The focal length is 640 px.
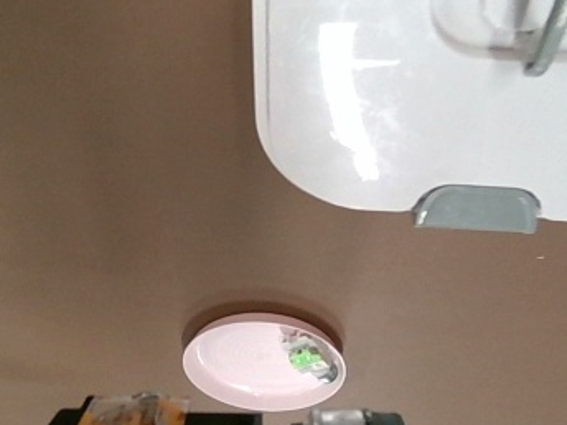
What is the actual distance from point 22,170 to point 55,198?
0.038m

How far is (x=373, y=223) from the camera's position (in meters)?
0.566

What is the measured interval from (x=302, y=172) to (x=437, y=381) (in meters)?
0.497

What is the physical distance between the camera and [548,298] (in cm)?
62.9

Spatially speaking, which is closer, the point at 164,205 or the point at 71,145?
the point at 71,145

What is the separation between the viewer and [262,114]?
1.026ft

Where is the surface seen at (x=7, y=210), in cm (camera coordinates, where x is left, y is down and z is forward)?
(25.3, -0.2, 57.9)

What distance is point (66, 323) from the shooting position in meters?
0.704

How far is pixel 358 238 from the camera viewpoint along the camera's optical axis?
22.88 inches

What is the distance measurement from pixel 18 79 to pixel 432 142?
327 millimetres

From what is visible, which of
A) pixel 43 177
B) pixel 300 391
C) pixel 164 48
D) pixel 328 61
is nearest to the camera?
pixel 328 61

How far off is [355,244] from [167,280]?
0.194 metres

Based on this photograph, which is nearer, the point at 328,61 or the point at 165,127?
the point at 328,61

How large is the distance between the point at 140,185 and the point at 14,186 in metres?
0.116

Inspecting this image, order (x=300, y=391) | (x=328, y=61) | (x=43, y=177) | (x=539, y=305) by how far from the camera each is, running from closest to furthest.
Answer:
(x=328, y=61), (x=43, y=177), (x=539, y=305), (x=300, y=391)

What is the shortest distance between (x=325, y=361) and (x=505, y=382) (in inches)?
8.66

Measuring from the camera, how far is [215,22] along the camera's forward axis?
0.437m

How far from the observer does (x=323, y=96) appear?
299 millimetres

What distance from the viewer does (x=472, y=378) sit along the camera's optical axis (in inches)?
28.95

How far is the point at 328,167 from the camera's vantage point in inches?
12.88

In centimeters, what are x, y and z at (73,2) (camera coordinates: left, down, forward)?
(14.4, -14.4, 43.4)

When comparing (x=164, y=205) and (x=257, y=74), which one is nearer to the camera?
(x=257, y=74)

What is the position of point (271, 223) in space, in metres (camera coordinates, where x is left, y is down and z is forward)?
(0.011, 0.010, 0.573)
